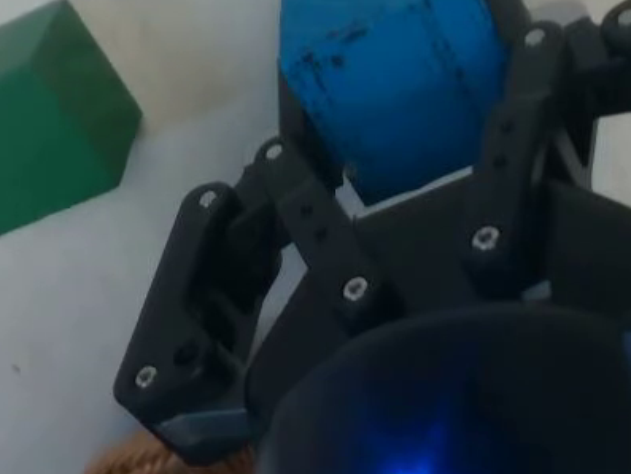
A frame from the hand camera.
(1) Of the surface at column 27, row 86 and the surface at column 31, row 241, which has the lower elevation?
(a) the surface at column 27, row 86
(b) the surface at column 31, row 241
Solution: (b)
